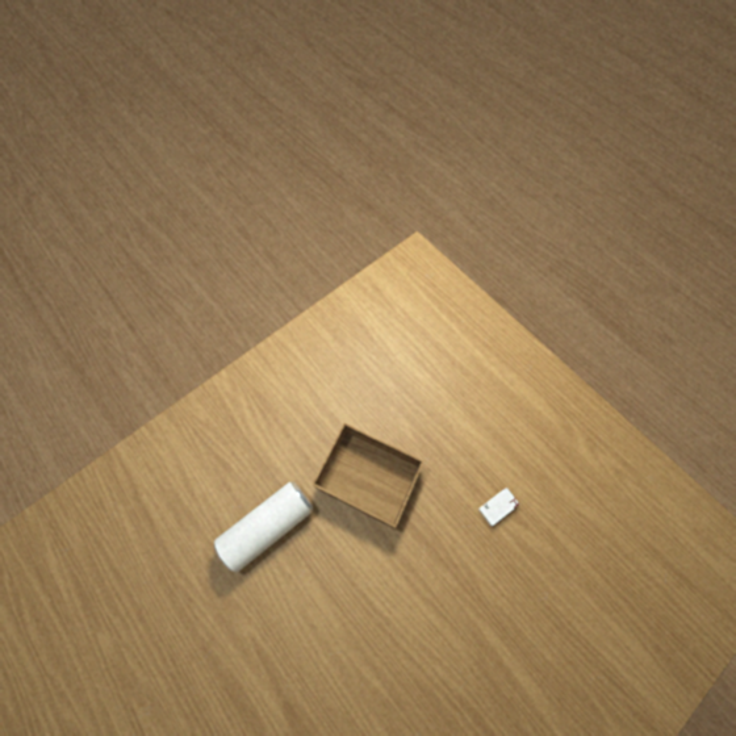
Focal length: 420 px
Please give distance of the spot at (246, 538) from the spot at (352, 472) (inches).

6.9 inches

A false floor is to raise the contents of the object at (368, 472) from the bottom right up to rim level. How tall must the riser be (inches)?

1.9 inches

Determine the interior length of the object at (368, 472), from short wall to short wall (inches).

4.9 inches

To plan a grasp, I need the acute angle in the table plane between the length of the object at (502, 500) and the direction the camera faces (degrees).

55°

